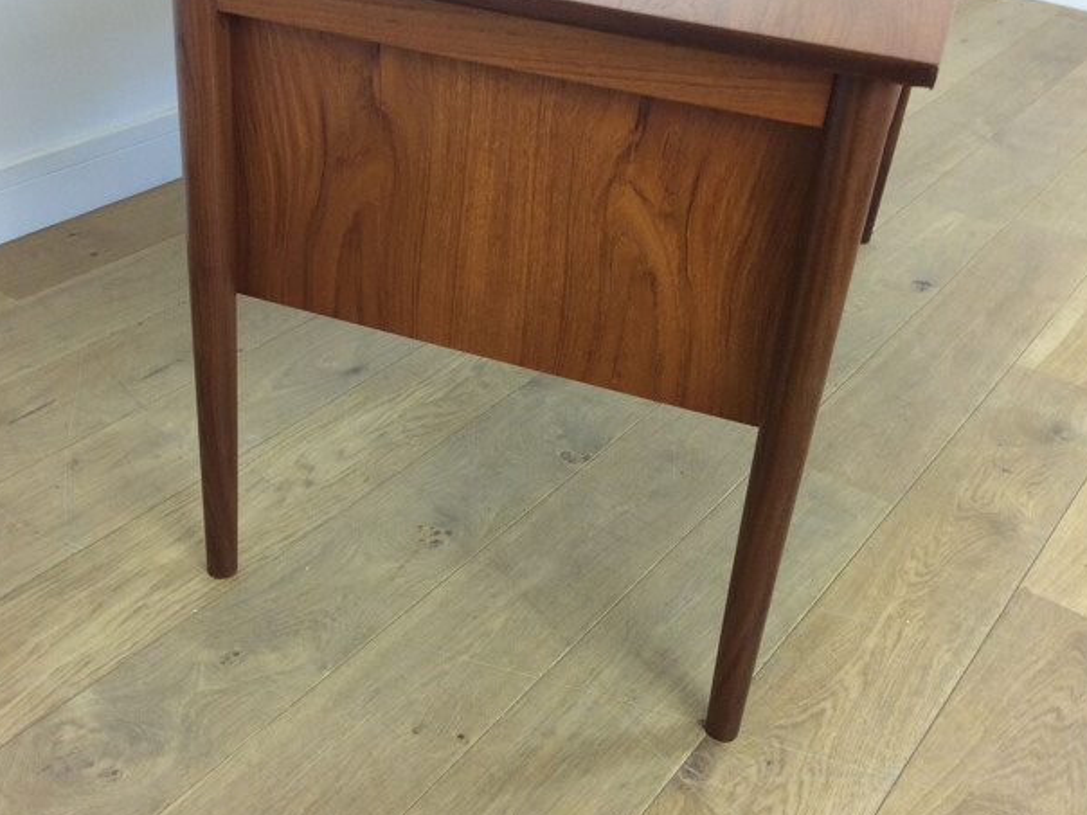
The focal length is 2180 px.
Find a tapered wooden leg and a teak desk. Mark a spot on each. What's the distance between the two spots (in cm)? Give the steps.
Tapered wooden leg: pixel (801, 378), depth ≈ 181.2 cm
Teak desk: pixel (560, 108), depth ≈ 179.7 cm
Offset across the image ≈ 30.0 cm
Depth offset = 181.2 − 179.7 = 1.5 cm
Total distance = √(offset across the image² + depth offset²) = √(30.0² + 1.5²) = 30.0 cm
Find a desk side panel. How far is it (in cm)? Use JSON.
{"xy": [517, 214], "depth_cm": 186.7}
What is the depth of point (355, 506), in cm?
228.3
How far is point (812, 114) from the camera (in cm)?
170.0
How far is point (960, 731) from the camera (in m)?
2.056
